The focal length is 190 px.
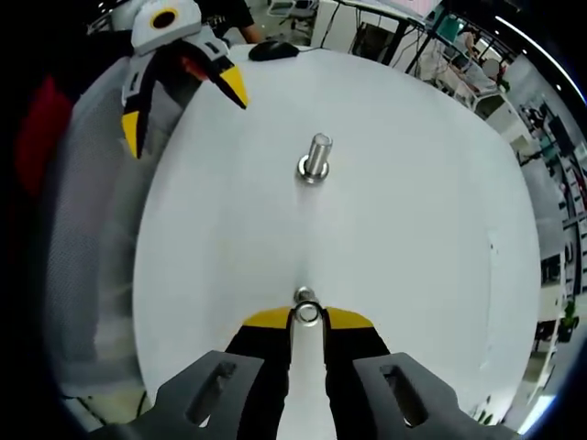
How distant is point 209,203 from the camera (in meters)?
0.204

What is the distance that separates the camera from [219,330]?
0.169 metres

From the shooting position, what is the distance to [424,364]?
176mm

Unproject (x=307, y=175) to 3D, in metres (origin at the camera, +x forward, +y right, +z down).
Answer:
(0.209, 0.008, -0.054)

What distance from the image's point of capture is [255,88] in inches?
10.40

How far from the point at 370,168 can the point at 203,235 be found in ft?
0.727

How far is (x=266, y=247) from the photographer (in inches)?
7.83

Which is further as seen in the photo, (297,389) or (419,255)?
(419,255)

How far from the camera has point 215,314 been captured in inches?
6.83

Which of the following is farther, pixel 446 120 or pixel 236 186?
pixel 446 120

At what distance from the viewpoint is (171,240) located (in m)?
0.188

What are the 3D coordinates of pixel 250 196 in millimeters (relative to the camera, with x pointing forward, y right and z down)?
(211, -55, -31)

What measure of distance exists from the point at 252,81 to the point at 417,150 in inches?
12.18

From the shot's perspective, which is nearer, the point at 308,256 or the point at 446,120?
the point at 308,256

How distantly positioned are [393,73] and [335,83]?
0.220 metres

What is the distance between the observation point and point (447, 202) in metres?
0.246

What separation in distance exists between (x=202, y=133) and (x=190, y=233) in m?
0.144

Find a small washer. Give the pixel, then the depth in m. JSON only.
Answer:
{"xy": [308, 312], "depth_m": 0.127}
